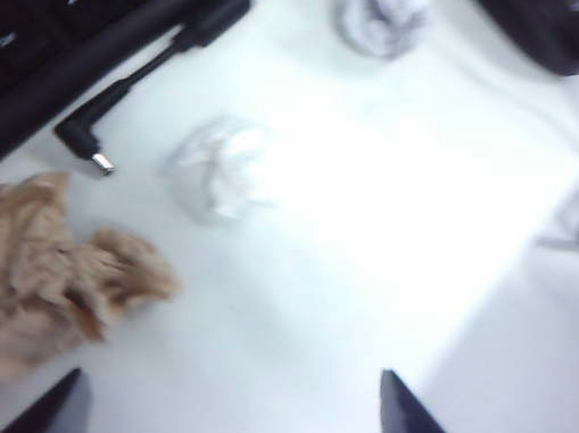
how far is the tan ball at column 39, row 275 in front of gripper along the direction its pointing
Answer in a sentence. The remaining forward travel before the fingers are even with the tan ball at column 39, row 275 is 2.3 inches.
Tell me the sideways distance I'd have to cover to line up with the tan ball at column 39, row 275. Answer in a sentence. The lateral move that lines the hand up with the tan ball at column 39, row 275 is 2.6 inches left.
